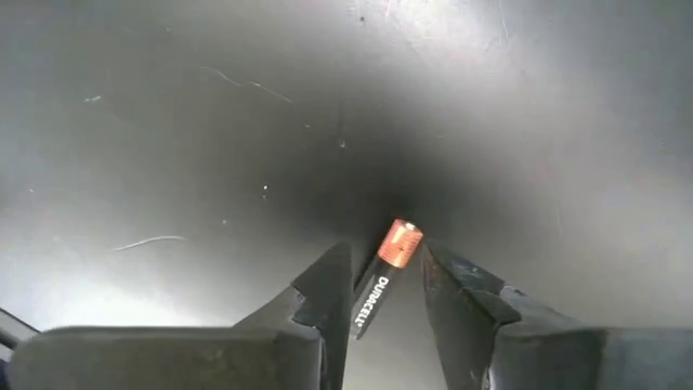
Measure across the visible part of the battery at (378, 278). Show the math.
Real size: about 1.1 cm
Edges: (365, 271), (391, 286)
Size in pixels = sqrt((391 - 365)^2 + (286 - 271)^2) = 30 px
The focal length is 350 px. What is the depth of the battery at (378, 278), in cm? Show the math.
Distance = focal length * real size / size in pixels = 350 * 1.1 / 30 = 12.8 cm
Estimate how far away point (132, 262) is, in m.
0.140
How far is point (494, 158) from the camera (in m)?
0.124
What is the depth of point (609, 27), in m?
0.111
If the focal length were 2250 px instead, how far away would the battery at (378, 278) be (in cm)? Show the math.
Distance = focal length * real size / size in pixels = 2250 * 1.1 / 30 = 82.5 cm
